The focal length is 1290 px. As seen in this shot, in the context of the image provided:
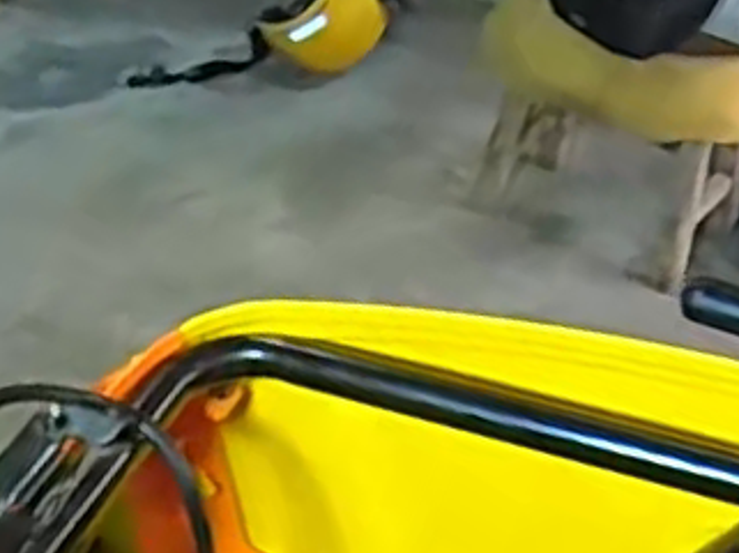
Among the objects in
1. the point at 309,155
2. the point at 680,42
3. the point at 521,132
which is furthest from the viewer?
the point at 309,155

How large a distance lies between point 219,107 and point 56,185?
33.4cm

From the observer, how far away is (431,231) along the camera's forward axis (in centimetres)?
179.5

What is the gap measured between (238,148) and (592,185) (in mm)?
549

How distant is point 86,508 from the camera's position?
1.532 feet

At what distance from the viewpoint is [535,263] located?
176.0 cm

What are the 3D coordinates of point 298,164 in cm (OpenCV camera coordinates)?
(-10.6, -16.7, 193.1)

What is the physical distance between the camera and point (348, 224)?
1.798 m

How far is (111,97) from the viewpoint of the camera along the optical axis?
81.20 inches

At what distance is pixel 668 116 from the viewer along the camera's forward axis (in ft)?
5.267

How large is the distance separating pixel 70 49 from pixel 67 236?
0.541m

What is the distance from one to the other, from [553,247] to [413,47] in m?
0.719

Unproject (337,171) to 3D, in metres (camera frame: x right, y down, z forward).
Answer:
(-0.048, -0.156, 1.921)

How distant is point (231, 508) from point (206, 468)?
0.102ft

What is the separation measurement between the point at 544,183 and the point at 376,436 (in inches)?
53.81

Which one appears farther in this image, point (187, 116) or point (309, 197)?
point (187, 116)

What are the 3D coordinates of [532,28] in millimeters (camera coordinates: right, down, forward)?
(211, -320, 1664)

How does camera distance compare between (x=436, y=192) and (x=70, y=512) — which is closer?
(x=70, y=512)

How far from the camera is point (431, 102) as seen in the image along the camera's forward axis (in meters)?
2.184

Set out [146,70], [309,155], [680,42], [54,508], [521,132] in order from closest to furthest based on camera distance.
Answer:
[54,508] < [680,42] < [521,132] < [309,155] < [146,70]

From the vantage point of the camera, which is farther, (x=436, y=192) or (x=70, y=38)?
(x=70, y=38)

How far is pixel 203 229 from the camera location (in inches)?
70.21

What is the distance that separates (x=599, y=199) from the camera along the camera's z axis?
1.980 metres
